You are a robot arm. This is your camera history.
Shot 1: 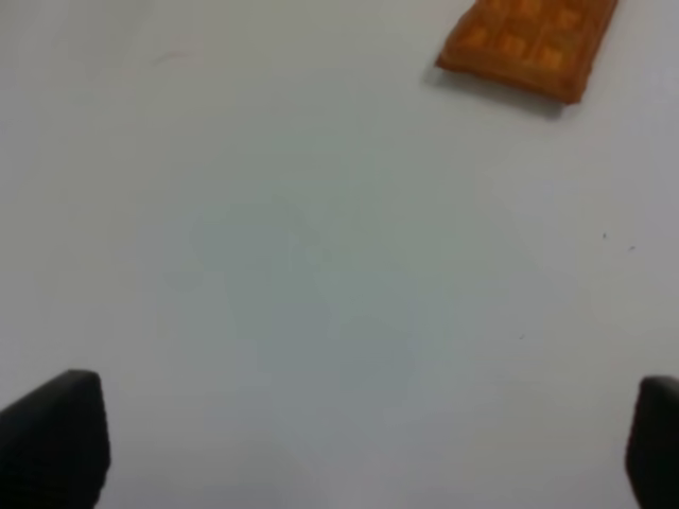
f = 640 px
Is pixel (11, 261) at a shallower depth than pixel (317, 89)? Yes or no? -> no
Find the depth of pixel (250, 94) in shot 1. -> about 39.5 cm
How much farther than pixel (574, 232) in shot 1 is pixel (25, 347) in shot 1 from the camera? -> about 10.2 cm
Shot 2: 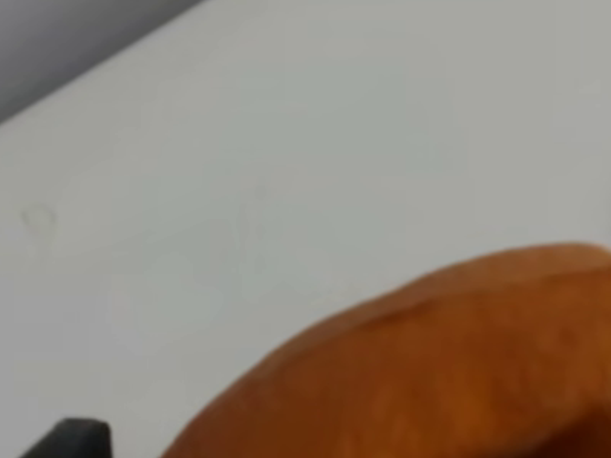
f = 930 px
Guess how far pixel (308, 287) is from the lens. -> about 26.8 cm
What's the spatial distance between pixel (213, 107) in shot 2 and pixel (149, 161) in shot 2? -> about 2.9 cm
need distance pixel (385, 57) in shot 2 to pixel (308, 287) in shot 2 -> about 9.1 cm
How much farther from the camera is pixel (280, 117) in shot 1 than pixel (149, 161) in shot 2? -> 9.1 cm
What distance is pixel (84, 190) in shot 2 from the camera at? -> about 29.4 cm
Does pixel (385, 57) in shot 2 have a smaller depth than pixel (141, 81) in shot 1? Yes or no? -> yes
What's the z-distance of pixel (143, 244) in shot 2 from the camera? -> about 28.0 cm
